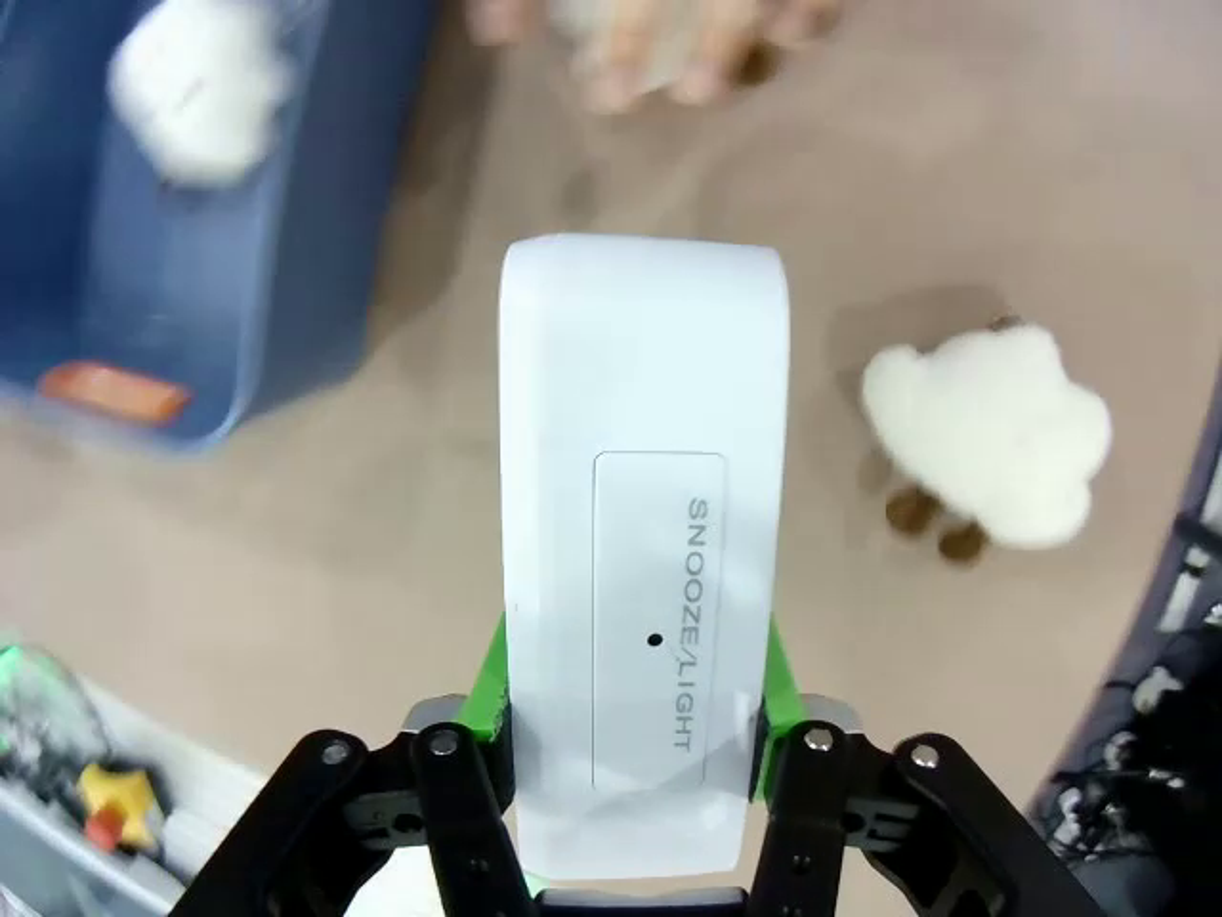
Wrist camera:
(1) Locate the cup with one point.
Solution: Not visible
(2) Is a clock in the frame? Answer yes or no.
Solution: Yes
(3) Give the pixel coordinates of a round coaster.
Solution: Not in view
